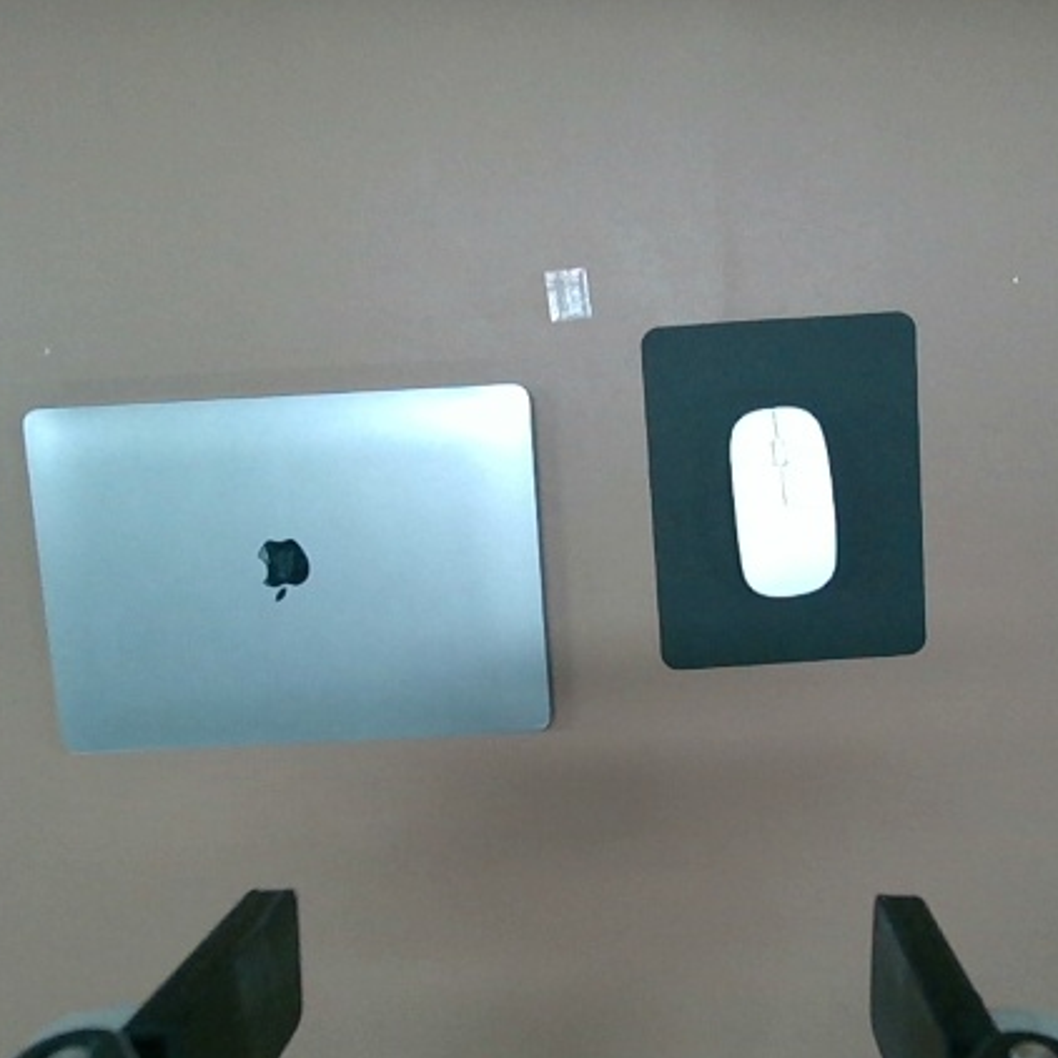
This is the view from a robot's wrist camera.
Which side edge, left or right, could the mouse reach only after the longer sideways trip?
Left
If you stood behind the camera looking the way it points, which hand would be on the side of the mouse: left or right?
Right
